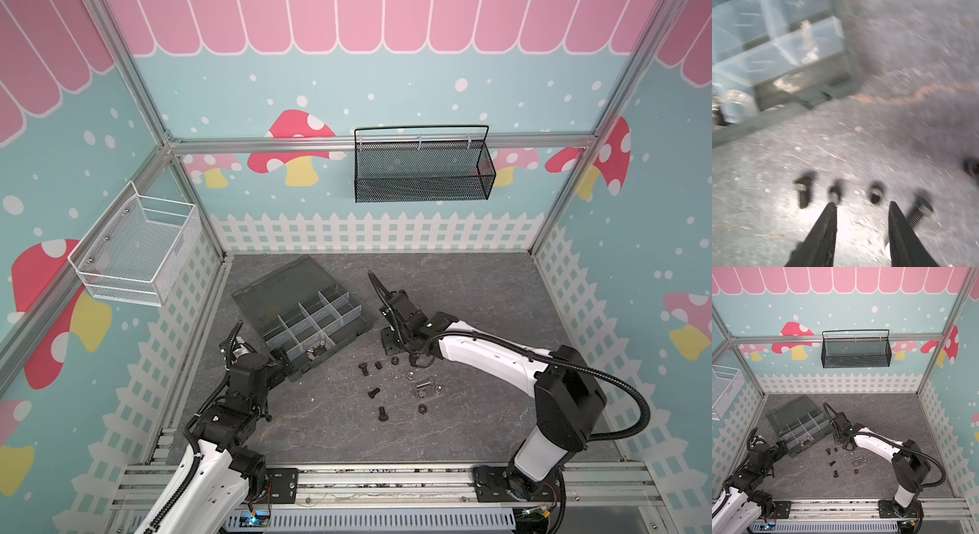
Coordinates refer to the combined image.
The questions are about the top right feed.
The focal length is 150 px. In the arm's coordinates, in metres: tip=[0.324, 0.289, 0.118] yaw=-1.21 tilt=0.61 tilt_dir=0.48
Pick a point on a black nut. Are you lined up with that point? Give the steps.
Black nut: at (875, 192)
Spot straight below the gripper: (867, 180)
Gap right in the picture ≈ 0.010 m
Gap up in the picture ≈ -0.011 m
Picture right, in the arm's axes = (cos(yaw), sin(yaw)) = (cos(-1.21), sin(-1.21)) = (0.353, -0.936)
Picture up, in the arm's axes = (-sin(yaw), cos(yaw)) = (0.936, 0.353)
Move = gap right × picture right + gap up × picture up = 0.010 × (0.353, -0.936) + (-0.011) × (0.936, 0.353) = (-0.007, -0.013) m
New position = tip + move = (0.324, 0.289) + (-0.007, -0.013) = (0.317, 0.276) m
Length of the move = √((-0.007)² + (-0.013)²) = 0.015 m
Lined up (within 0.02 m)? 0.015 < 0.02, so yes
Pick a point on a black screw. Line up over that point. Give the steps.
Black screw: at (919, 208)
Spot straight below the gripper: (867, 180)
Gap right in the picture ≈ 0.060 m
Gap up in the picture ≈ -0.025 m
Picture right, in the arm's axes = (cos(yaw), sin(yaw)) = (cos(-1.21), sin(-1.21)) = (0.353, -0.936)
Picture up, in the arm's axes = (-sin(yaw), cos(yaw)) = (0.936, 0.353)
Move = gap right × picture right + gap up × picture up = 0.060 × (0.353, -0.936) + (-0.025) × (0.936, 0.353) = (-0.002, -0.065) m
New position = tip + move = (0.324, 0.289) + (-0.002, -0.065) = (0.322, 0.224) m
Length of the move = √((-0.002)² + (-0.065)²) = 0.065 m
Lined up before moving (within 0.02 m)? 0.065 ≥ 0.02, so no
